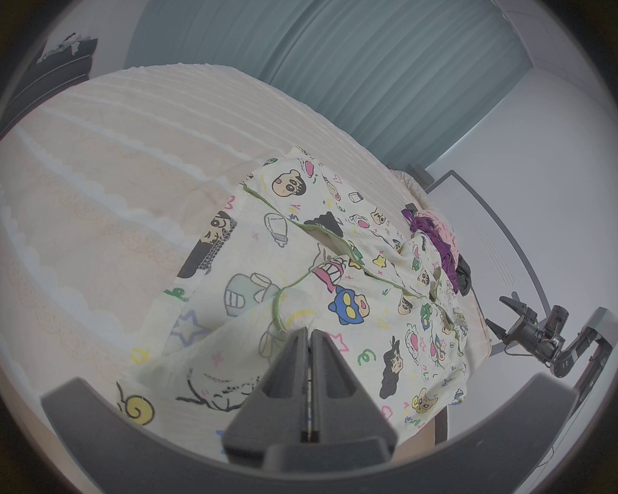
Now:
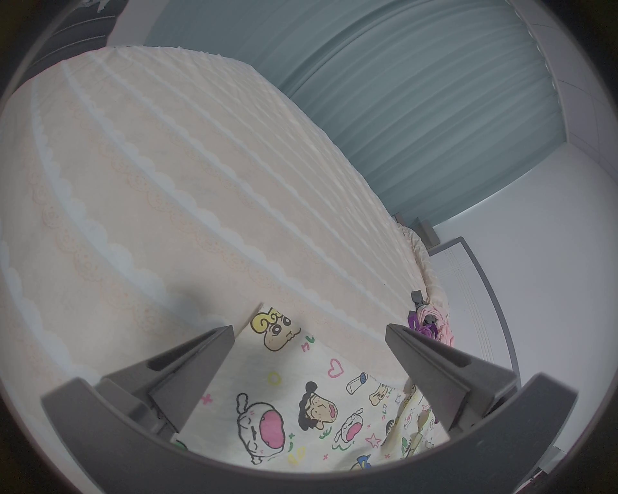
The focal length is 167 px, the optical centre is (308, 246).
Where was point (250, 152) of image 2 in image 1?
[265, 110]
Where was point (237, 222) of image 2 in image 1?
[272, 128]
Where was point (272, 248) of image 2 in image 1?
[291, 139]
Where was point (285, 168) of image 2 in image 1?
[286, 118]
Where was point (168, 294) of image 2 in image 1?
[255, 137]
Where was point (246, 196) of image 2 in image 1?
[272, 123]
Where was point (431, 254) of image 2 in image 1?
[427, 190]
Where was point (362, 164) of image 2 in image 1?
[345, 125]
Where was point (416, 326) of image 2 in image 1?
[411, 218]
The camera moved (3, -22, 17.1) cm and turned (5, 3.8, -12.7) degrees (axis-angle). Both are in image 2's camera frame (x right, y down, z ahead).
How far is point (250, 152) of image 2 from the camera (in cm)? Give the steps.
Match in image 1: (265, 110)
Lens distortion: too large to triangulate
Depth by eye ≈ 23.9 cm
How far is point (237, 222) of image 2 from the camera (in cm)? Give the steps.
Match in image 1: (272, 128)
Lens distortion: too large to triangulate
Depth by eye ≈ 16.4 cm
